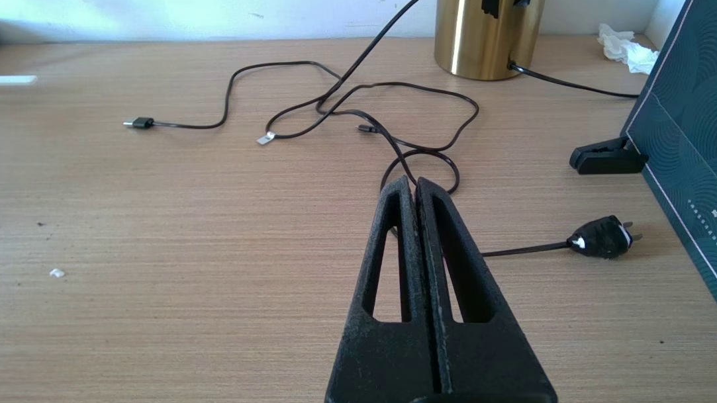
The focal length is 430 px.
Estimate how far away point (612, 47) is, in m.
0.512
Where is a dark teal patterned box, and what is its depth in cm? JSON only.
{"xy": [691, 122], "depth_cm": 32.7}
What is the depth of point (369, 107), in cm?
46.5
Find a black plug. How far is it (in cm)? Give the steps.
Position in the image: (600, 239)
Endpoints: (598, 220), (611, 258)
Size in pixels = √((611 - 598)² + (258 - 220)²) = 40 px
True size ≈ 3.0 cm
Distance from the camera = focal length · true size / size in pixels = 430 · 3.0 / 40 = 32.2 cm
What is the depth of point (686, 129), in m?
0.332
